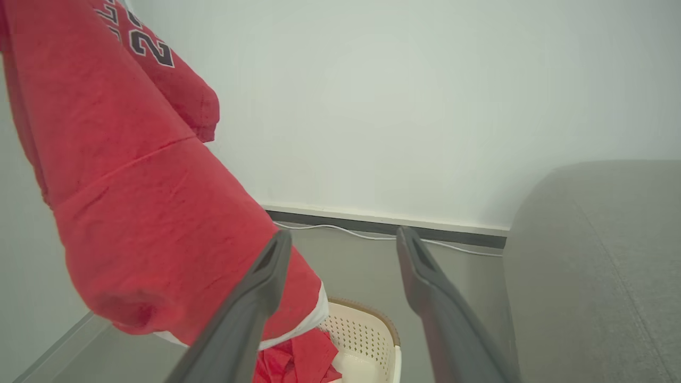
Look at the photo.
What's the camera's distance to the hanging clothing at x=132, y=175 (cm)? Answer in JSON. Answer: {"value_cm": 13.4}
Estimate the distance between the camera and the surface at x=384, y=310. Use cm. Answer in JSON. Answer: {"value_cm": 63.6}
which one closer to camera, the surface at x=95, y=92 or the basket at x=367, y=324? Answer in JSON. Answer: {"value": "surface at x=95, y=92"}
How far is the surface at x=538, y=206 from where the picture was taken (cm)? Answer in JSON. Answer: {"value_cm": 43.3}
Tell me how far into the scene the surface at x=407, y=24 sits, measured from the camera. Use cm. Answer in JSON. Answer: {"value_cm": 51.2}
